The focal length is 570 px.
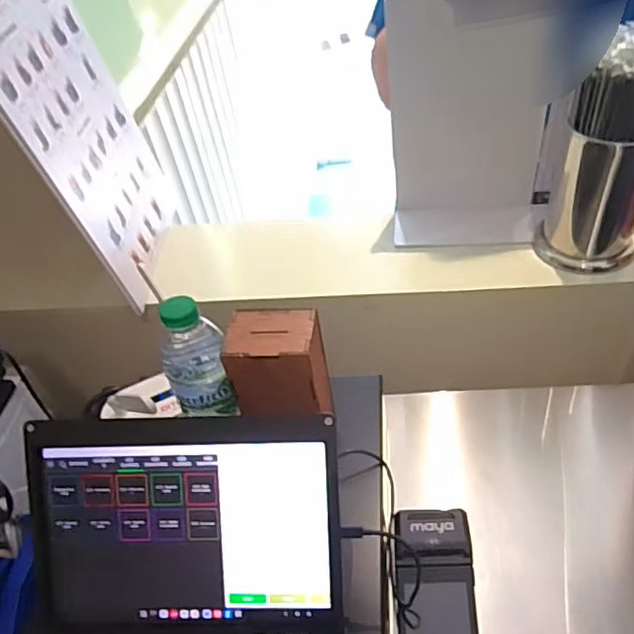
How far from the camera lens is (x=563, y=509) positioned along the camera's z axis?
118.9cm

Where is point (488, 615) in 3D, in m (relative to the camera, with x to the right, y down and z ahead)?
(0.419, 0.728, 1.251)

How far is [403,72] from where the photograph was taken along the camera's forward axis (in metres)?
0.93

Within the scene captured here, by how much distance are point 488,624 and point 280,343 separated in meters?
1.13

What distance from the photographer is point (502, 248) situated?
2.777ft

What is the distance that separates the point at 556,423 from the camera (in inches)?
39.97

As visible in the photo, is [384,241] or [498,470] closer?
[384,241]

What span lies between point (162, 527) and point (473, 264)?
57.8cm

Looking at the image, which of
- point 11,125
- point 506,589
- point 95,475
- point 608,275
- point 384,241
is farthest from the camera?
point 506,589

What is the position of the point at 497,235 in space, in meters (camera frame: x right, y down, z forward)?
(0.275, -0.117, 0.869)

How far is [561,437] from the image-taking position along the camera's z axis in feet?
3.40

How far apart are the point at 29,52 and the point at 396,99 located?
19.16 inches

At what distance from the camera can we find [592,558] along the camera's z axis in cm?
99.2

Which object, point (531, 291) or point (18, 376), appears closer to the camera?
point (18, 376)

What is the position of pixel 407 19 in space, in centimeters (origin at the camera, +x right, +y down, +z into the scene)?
(13.8, -41.6, 90.6)

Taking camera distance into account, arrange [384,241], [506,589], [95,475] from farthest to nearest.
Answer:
1. [506,589]
2. [384,241]
3. [95,475]

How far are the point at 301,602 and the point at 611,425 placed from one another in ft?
2.52

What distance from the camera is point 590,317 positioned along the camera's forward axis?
2.638 ft

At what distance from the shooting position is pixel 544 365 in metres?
0.85

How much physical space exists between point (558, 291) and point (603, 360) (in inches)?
5.93

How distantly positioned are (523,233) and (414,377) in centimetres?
27.0

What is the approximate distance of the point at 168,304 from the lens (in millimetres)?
505

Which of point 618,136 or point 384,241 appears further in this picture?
point 384,241
